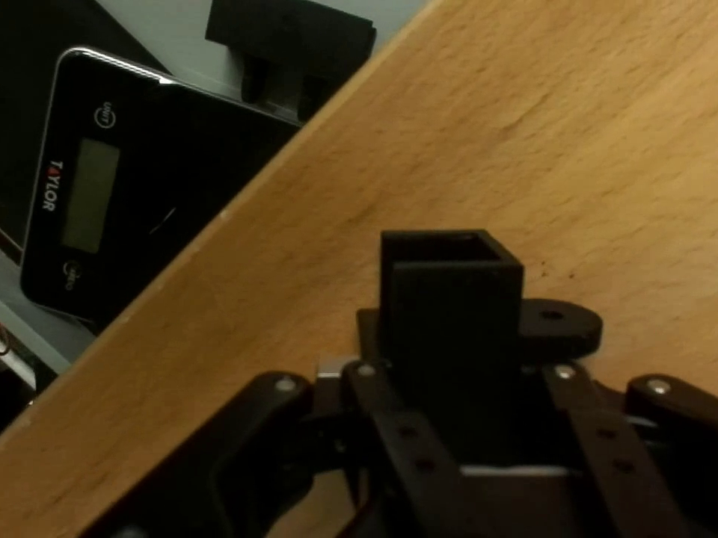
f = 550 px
- I want to know how far the scale @ (174, 179) is from the camera. Round it.
- The depth is 28 cm.
- In three-dimensional space, how far apart are the hollow-ended black block @ (455, 320) and pixel (47, 95)? Round it.
- It's about 26 cm.
- distance from pixel (699, 308) to the scale @ (174, 179)? Round it.
- approx 24 cm
